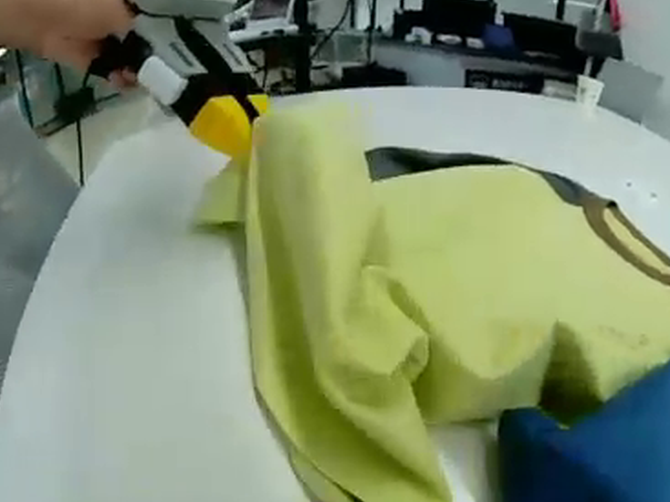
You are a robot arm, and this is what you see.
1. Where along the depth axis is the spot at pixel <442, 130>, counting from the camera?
roughly 45.7 centimeters
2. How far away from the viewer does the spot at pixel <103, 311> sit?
roughly 20.5 centimeters
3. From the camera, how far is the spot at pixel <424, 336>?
roughly 14.1 centimeters
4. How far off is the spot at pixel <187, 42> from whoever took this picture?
roughly 22.8 centimeters
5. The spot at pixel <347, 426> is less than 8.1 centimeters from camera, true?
no
